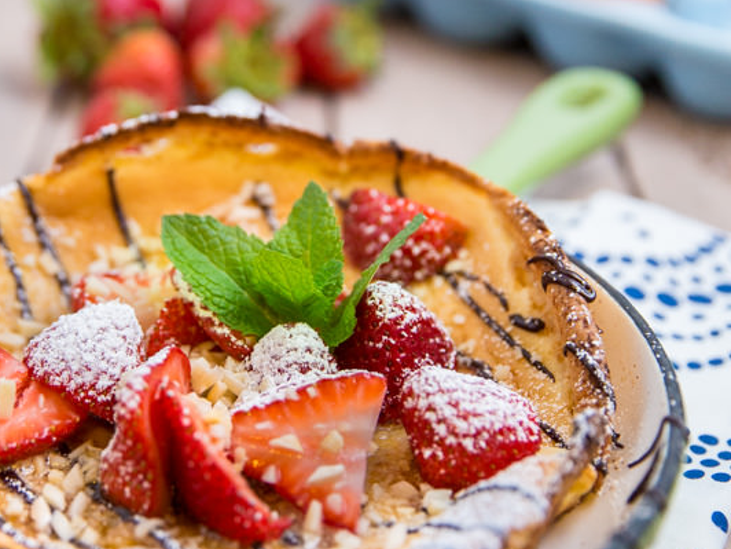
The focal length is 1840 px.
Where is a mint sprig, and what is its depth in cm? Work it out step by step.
Location: (274, 268)
Edge pixels: (169, 257), (373, 277)
Apparent size = sqrt((373 - 169)^2 + (277 - 257)^2) = 205 px
Physical size: about 4.6 cm
Depth = focal length * physical size / apparent size = 1840 * 4.6 / 205 = 41.3 cm
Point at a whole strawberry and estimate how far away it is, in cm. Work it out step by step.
Location: (465, 425)
Edge pixels: (400, 406), (539, 447)
Apparent size = sqrt((539 - 400)^2 + (447 - 406)^2) = 145 px
Physical size: about 3.0 cm
Depth = focal length * physical size / apparent size = 1840 * 3.0 / 145 = 38.1 cm
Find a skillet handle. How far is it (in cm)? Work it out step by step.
Location: (559, 125)
Edge pixels: (484, 176), (632, 79)
Apparent size = sqrt((632 - 484)^2 + (176 - 79)^2) = 177 px
Physical size: about 5.4 cm
Depth = focal length * physical size / apparent size = 1840 * 5.4 / 177 = 56.1 cm
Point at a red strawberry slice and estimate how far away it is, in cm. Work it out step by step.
Location: (143, 436)
Edge pixels: (128, 509), (161, 350)
Apparent size = sqrt((161 - 128)^2 + (509 - 350)^2) = 162 px
Physical size: about 3.3 cm
Depth = focal length * physical size / apparent size = 1840 * 3.3 / 162 = 37.5 cm
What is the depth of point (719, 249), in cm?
51.8
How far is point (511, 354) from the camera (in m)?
0.425
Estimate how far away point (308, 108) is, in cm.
69.7
